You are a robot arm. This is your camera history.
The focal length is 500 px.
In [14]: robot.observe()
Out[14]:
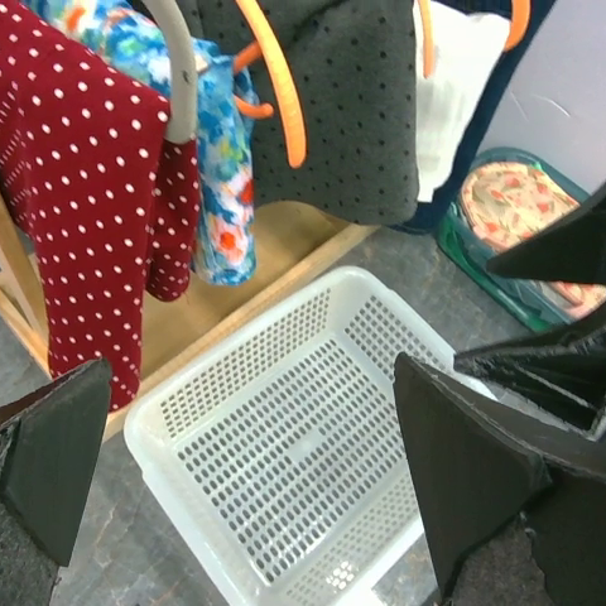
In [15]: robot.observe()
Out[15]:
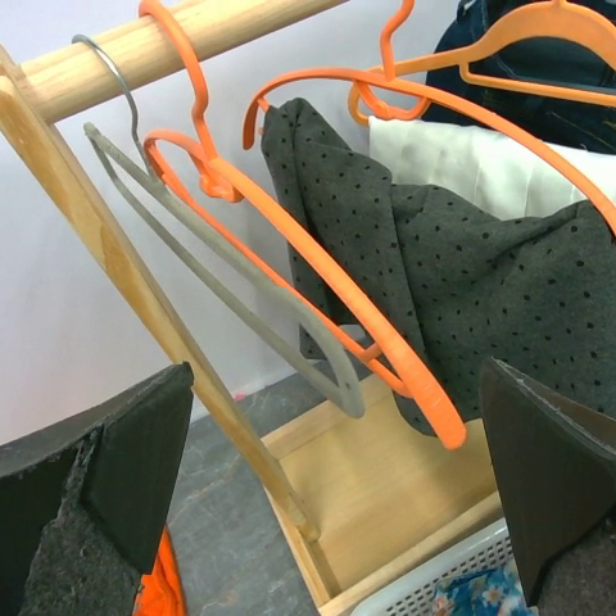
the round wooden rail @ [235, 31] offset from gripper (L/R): Left by 2.0 inches.
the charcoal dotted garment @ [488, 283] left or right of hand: Right.
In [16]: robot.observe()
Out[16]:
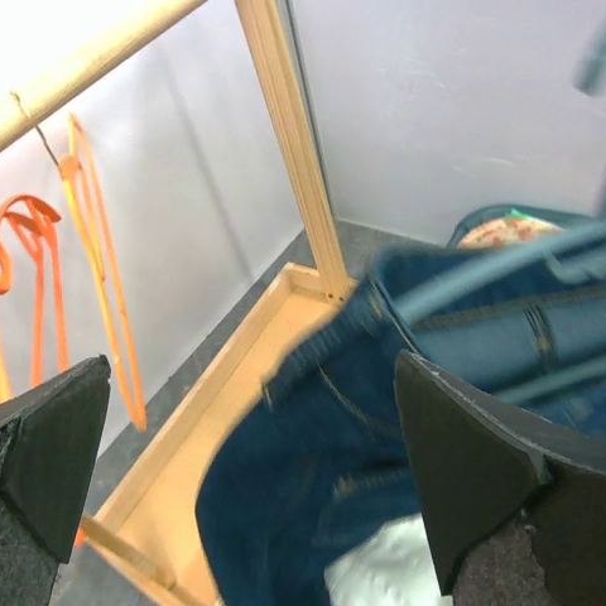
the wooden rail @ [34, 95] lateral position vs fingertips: Left by 6.5 inches.
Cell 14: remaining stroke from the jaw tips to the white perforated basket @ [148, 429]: 5.5 inches.
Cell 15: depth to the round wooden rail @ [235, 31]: 10.0 inches.
